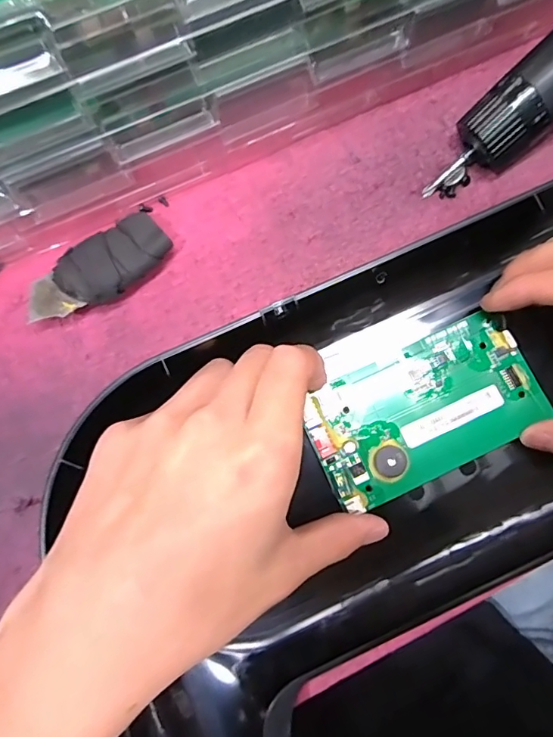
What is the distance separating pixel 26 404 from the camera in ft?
0.810

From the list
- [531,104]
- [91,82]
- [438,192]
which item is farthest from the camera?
[438,192]

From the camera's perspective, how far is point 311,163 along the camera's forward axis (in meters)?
0.262

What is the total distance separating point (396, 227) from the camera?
0.255 meters

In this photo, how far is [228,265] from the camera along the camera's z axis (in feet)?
0.833

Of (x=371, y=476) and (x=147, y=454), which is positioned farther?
(x=371, y=476)

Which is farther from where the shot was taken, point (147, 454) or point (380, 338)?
point (380, 338)

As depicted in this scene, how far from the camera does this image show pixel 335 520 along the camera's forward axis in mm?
208

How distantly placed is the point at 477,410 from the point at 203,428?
0.128 metres

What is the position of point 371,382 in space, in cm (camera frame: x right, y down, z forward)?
(4.5, 0.6, 23.3)

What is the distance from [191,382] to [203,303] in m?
0.060

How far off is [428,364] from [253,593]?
0.419 ft

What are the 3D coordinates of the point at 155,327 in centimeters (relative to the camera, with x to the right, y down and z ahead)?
(-6.0, -2.1, 25.1)

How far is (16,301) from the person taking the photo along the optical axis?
0.256 m

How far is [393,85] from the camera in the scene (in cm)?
26.5

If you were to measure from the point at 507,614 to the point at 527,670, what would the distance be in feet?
0.131

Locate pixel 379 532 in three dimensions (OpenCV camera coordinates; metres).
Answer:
(0.045, 0.071, 0.215)

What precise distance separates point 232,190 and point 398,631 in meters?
0.228

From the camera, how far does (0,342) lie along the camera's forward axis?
0.830ft

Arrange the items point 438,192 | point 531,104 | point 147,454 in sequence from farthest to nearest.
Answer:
1. point 438,192
2. point 531,104
3. point 147,454

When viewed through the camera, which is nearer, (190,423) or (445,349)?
(190,423)

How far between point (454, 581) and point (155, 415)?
15.1 centimetres

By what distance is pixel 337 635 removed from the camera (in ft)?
0.726
